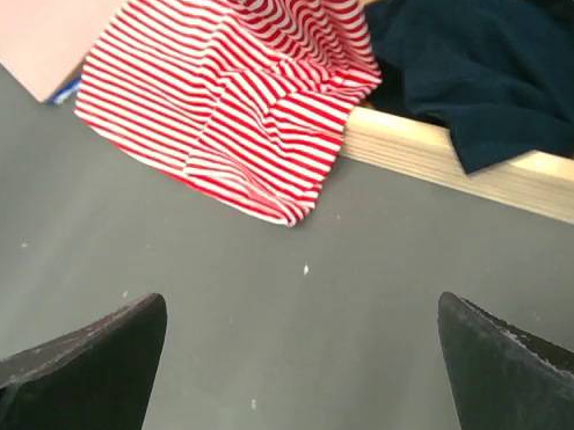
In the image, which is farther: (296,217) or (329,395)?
(296,217)

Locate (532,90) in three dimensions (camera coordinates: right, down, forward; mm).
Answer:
(155, -78, 281)

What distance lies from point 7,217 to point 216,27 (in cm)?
27.8

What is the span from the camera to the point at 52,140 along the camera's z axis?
501 millimetres

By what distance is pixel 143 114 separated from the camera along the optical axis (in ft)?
1.473

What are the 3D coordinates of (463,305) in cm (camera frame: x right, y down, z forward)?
(5.1, 2.6, 12.6)

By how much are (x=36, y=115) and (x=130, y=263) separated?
0.810ft

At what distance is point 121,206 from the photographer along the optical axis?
433mm

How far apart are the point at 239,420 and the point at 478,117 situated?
0.261 m

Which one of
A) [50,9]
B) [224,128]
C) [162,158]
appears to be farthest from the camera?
[50,9]

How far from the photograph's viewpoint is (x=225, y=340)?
0.344m

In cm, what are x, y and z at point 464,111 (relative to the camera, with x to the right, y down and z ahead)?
(11.5, -6.7, 29.1)

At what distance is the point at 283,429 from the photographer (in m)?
0.303

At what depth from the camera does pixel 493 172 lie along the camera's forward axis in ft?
1.045

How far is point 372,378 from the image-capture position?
0.995 ft

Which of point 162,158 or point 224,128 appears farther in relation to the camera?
point 162,158

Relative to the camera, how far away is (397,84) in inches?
14.08

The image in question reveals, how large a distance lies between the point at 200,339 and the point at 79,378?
266 mm

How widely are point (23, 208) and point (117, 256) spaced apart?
0.134 m

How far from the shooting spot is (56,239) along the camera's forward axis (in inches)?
17.12

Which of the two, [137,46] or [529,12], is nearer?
[529,12]

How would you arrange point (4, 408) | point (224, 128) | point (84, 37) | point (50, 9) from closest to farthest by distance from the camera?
1. point (4, 408)
2. point (224, 128)
3. point (84, 37)
4. point (50, 9)

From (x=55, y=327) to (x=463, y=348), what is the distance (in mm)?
367
